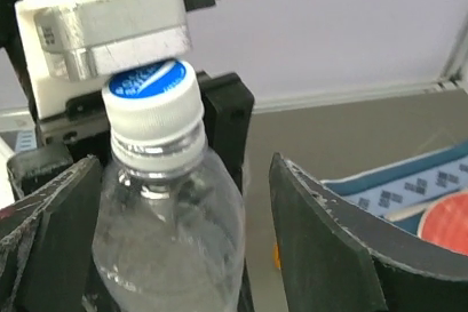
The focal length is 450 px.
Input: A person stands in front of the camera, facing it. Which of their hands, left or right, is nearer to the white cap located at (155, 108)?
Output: right
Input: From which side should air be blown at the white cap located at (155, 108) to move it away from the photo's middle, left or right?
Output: right
